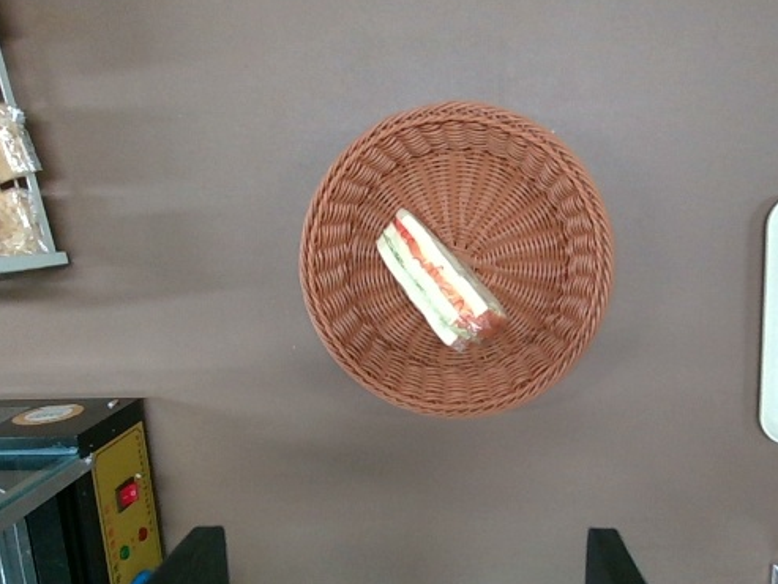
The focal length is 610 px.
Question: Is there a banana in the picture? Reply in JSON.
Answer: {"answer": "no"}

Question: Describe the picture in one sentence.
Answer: A wrapped sandwich lies in a round brown wicker basket on a grey surface, with a black and yellow appliance and some clear-wrapped items partly visible on the left.

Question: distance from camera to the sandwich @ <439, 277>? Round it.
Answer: I'd say 54 cm.

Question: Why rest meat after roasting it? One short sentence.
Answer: Resting helps the meat keep its juices when it is cut.

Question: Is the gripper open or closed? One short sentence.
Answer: The gripper is open.

